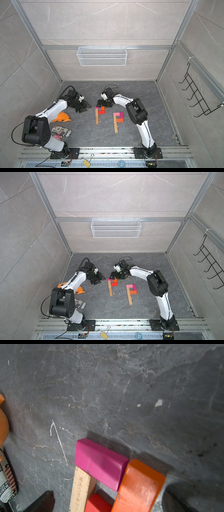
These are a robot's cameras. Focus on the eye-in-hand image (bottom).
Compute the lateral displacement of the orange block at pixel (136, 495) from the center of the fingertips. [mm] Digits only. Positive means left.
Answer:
-21
